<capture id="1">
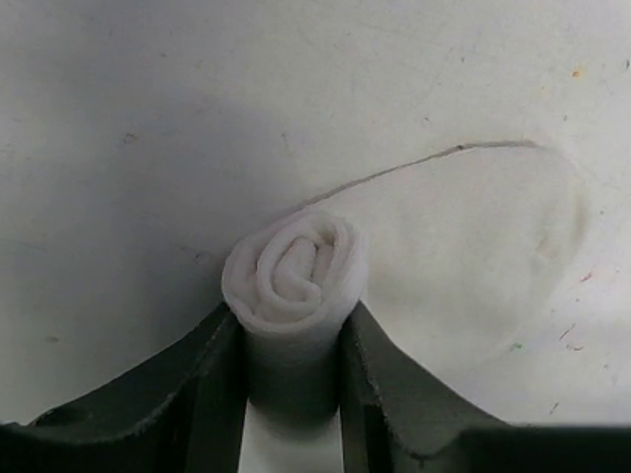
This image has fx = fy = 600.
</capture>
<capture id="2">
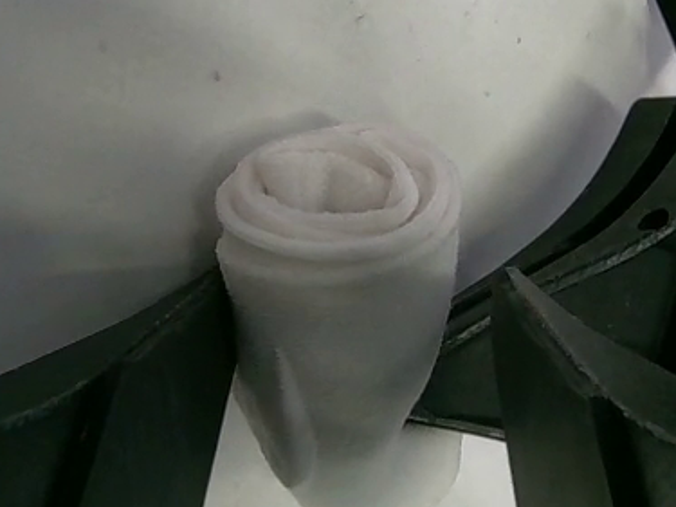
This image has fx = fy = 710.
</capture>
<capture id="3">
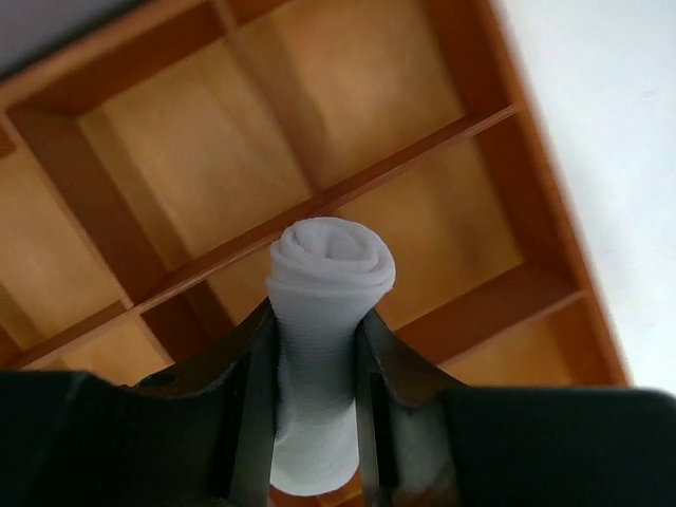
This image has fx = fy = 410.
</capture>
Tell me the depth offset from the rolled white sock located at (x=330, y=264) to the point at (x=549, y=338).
~10.9 cm.

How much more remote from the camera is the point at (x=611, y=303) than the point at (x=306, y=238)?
~10.1 cm.

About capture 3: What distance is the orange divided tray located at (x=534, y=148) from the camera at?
~15.6 cm.

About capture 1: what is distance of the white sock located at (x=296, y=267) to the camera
~14.0 cm.

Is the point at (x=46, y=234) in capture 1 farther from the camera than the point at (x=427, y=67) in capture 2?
No.

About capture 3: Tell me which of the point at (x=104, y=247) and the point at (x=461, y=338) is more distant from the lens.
The point at (x=461, y=338).

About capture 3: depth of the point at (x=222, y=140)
~19.1 cm.

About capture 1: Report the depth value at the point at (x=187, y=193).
~12.9 cm.

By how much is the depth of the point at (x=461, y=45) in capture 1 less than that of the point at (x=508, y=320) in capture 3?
3.8 cm.

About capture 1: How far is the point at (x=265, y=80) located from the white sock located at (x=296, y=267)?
~4.3 cm.

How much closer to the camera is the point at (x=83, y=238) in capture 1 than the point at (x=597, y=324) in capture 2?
5.0 cm.

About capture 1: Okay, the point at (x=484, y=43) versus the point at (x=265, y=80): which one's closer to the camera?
The point at (x=265, y=80).

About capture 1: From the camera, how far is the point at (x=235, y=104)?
~12.4 cm.

